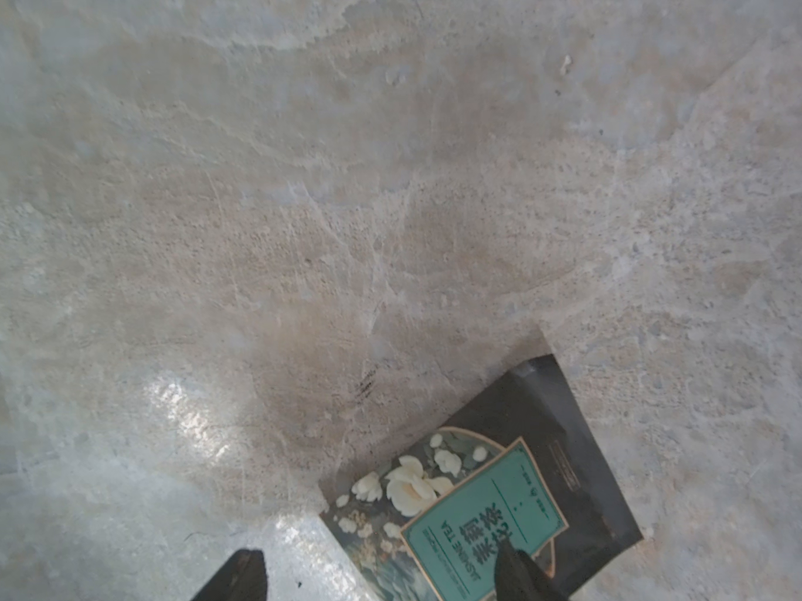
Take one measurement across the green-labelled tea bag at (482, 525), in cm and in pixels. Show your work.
True span ≈ 8.8 cm
Endpoints: (379, 596), (597, 447)
Span in pixels = √((597 - 379)² + (596 - 447)²) = 264 px
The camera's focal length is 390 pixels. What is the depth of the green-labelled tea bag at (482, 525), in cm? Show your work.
Depth = focal length × true span / span in pixels = 390 × 8.8 / 264 = 13.0 cm
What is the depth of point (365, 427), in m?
0.125
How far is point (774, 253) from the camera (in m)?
0.140
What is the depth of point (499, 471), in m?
0.130
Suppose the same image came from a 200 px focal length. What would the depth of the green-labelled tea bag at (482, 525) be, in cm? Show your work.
Depth = focal length × true span / span in pixels = 200 × 8.8 / 264 = 6.7 cm
